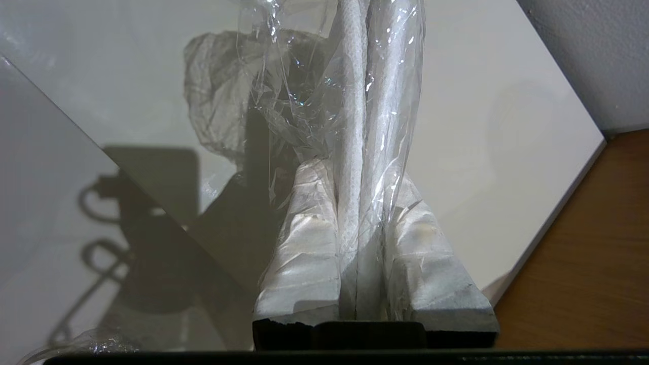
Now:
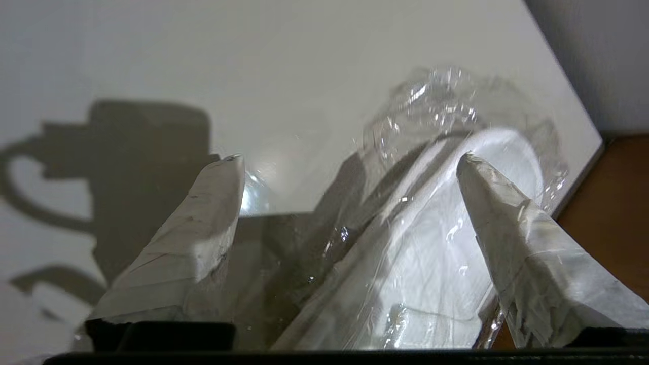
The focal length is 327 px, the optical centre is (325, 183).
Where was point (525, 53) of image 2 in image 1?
[531, 77]
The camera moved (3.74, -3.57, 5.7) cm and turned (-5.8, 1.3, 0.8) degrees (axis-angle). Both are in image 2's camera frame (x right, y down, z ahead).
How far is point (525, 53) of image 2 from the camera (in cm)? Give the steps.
Same point in image 1: (531, 77)
Lens distortion: small
Corrected for the turn = (531, 77) rotated by (5.8, -1.3, -0.8) degrees = (527, 38)
Parallax in y = 38 - 53 = -15 px
Pixels from centre = 38 - 183 = -145 px
Depth = (focal length * move down - pixels from centre * move ahead) / parallax = (327 * (-3.57) - (-145) * 5.7) / (-15) = (-1167.39 - (-826.5)) / (-15) = -340.89 / (-15) = 22.7 cm
